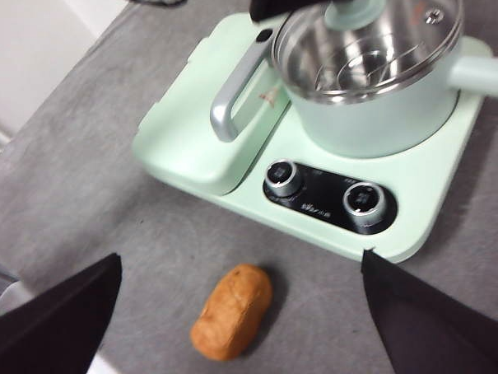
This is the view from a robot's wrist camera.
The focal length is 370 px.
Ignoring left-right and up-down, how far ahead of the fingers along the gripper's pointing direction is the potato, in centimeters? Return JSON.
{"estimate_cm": 16.0}
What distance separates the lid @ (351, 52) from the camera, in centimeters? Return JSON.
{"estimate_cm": 32.7}
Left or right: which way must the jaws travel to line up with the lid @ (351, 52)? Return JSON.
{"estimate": "right"}
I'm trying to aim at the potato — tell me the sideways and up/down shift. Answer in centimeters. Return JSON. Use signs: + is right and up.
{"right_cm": -1.4, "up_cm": -17.7}
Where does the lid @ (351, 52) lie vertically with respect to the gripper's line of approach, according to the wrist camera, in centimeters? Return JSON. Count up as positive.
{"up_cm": 5.4}
